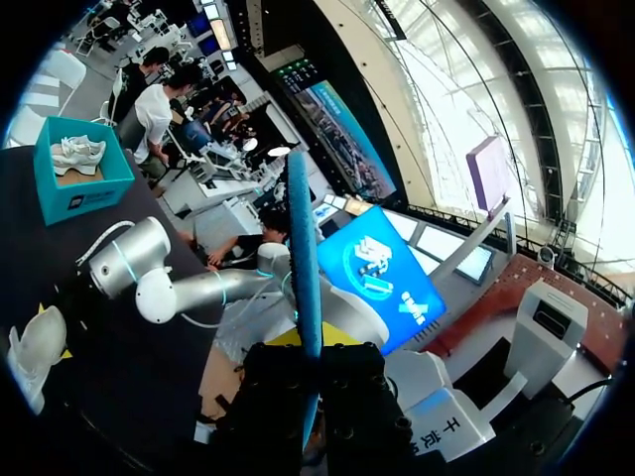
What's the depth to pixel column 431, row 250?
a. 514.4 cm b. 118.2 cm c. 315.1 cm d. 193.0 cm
c
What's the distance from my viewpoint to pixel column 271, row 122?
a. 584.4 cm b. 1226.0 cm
a
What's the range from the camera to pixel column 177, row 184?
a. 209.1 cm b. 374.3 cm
a
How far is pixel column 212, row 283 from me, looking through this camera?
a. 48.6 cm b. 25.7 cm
a
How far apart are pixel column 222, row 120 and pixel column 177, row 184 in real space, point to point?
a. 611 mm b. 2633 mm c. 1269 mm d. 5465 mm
b
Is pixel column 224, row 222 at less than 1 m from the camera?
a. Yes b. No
b
